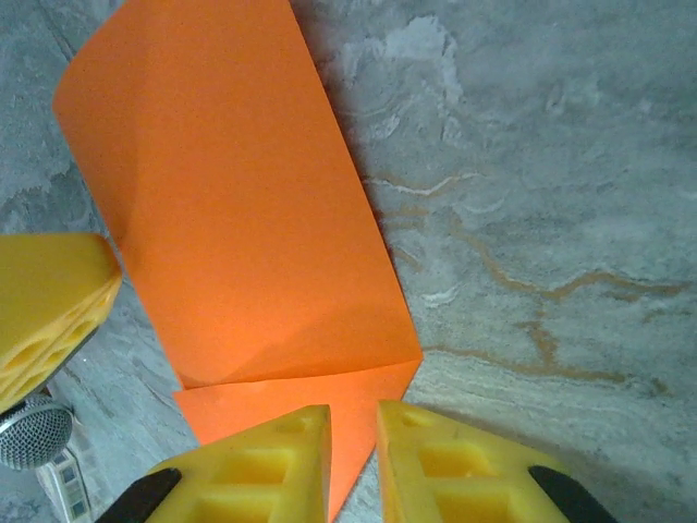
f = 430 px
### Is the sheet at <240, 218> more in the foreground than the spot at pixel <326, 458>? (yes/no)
no

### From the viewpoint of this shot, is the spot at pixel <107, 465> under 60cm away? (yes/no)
yes

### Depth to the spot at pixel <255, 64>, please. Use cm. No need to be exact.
9

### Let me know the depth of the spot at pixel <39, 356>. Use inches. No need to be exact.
5

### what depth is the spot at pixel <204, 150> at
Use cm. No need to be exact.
11

